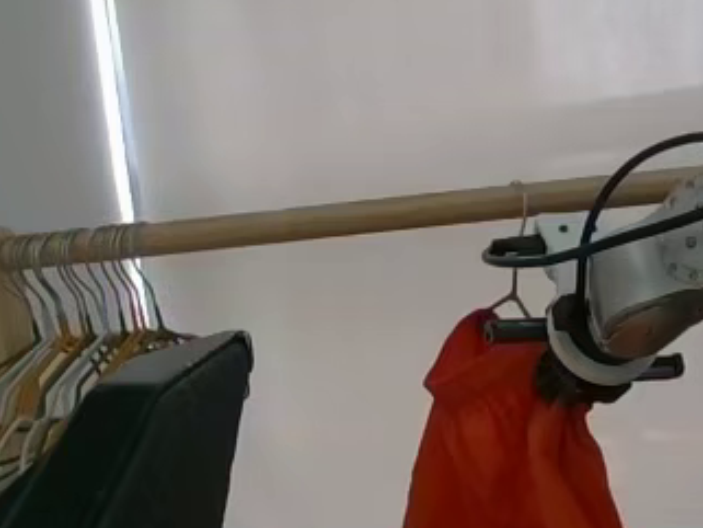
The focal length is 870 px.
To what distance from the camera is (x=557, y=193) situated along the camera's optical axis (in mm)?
619

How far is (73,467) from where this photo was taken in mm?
71

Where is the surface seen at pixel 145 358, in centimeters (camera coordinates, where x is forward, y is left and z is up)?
(9.5, 2.2, -1.0)

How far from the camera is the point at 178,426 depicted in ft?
0.27

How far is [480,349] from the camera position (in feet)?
1.97

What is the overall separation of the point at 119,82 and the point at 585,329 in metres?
1.14

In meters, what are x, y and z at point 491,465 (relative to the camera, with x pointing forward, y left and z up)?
(0.577, -0.096, -0.138)

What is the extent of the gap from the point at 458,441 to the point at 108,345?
345 millimetres

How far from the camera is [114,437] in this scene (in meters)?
0.07

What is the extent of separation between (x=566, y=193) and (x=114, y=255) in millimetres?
393

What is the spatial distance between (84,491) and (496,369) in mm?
521

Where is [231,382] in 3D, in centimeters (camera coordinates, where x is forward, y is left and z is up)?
(9.9, 1.3, -1.3)

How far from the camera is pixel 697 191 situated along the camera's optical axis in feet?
1.34

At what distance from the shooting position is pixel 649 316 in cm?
43.2

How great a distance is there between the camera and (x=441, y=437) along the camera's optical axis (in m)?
0.63

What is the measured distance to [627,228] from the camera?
43.6cm

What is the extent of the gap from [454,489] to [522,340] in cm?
15.1

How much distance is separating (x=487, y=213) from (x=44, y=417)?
0.38 metres
